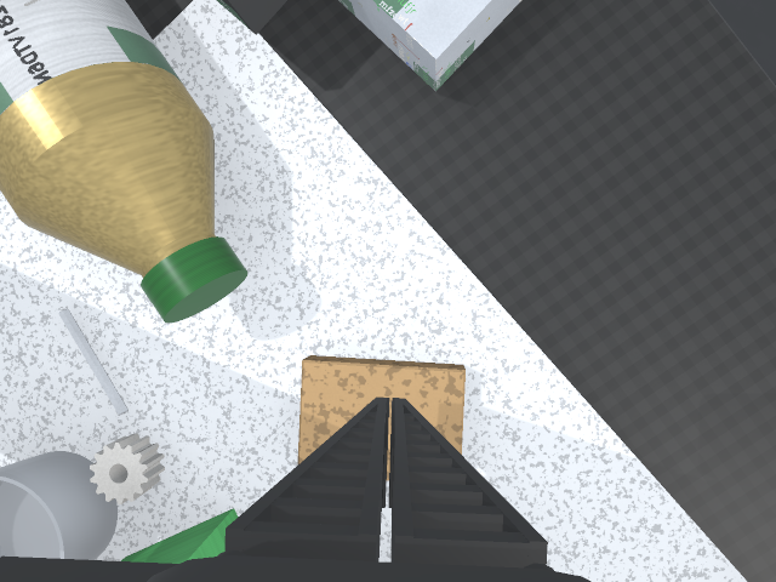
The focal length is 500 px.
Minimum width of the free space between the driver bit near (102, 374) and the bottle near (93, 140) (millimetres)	39
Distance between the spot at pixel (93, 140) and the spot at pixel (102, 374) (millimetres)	102
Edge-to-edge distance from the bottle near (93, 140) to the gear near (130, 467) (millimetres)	58
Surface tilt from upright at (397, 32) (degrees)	1
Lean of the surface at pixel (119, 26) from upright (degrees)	24
